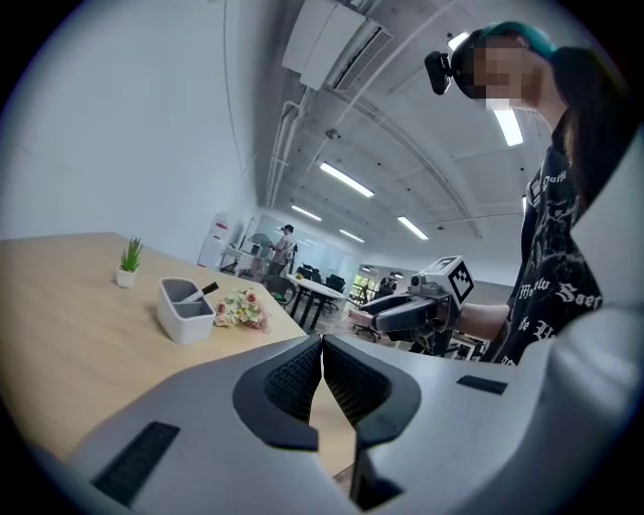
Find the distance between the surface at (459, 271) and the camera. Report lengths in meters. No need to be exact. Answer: 0.19 meters.
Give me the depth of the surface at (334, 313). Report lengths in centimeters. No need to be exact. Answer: 423 centimeters.
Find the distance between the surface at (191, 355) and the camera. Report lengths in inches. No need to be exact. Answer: 8 inches.
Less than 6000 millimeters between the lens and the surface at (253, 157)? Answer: Yes.
